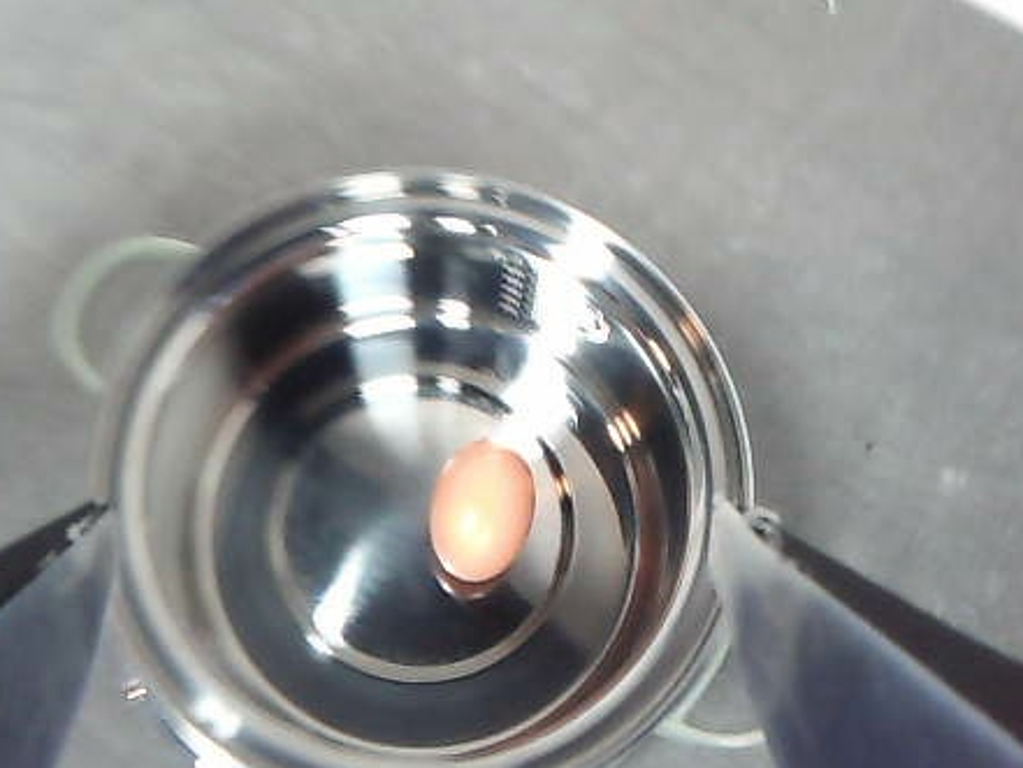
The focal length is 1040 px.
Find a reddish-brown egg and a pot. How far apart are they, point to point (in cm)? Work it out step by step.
Reddish-brown egg: at (485, 511), depth ≈ 40.4 cm
Pot: at (175, 541), depth ≈ 38.1 cm
Gap in the image plane ≈ 11.4 cm
Depth gap = 40.4 − 38.1 = 2.3 cm
Straight-line distance = √(gap in the image plane² + depth gap²) = √(11.4² + 2.3²) = 11.6 cm
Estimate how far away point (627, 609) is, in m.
0.42
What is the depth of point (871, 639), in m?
0.10
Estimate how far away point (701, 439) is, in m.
0.38
